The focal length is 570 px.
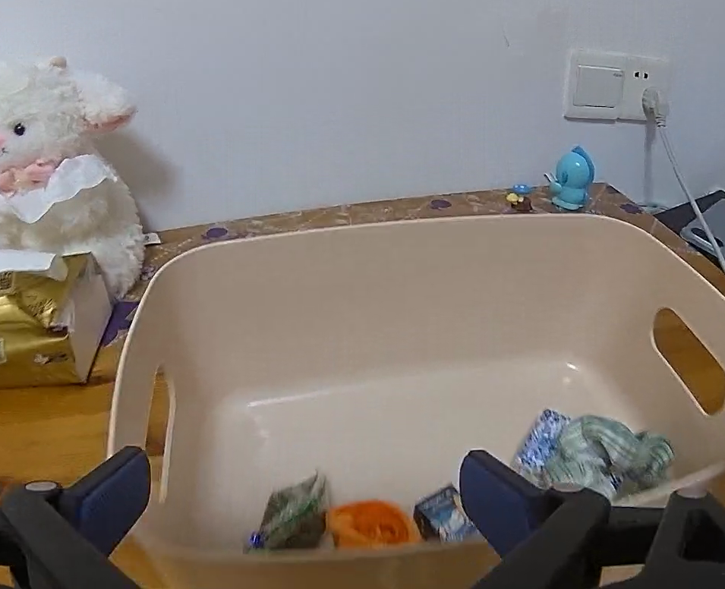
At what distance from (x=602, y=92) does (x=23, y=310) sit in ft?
2.21

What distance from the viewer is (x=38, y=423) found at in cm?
35.1

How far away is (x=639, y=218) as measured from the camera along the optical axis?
0.63m

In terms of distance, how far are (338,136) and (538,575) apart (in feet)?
1.83

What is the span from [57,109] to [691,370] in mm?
617

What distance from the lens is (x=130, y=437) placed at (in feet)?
0.68

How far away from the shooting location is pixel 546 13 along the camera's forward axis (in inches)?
22.54

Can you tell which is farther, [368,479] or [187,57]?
[187,57]

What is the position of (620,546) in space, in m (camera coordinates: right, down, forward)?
(0.047, 0.043, 0.086)

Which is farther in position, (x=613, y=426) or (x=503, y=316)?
(x=503, y=316)

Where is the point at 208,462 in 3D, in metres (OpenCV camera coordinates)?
(-0.087, 0.096, 0.306)

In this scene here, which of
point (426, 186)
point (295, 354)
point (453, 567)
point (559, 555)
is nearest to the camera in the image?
point (559, 555)

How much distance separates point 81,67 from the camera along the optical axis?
46.8cm

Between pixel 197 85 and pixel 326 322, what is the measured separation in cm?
30.8

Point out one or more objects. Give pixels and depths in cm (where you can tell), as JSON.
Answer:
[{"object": "white plush lamb", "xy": [55, 167], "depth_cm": 42.2}, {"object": "green scrunchie", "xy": [609, 448], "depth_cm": 27.7}, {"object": "gold packet box", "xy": [2, 325], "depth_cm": 36.2}, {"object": "orange scrunchie", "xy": [371, 524]}, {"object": "blue-and-white packet", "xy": [538, 436], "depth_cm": 31.1}, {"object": "beige bin", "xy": [381, 251], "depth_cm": 33.3}]

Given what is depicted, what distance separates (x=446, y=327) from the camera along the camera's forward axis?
36.5 centimetres

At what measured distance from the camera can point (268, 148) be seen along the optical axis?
1.866 feet

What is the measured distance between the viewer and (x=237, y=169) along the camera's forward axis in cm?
57.2
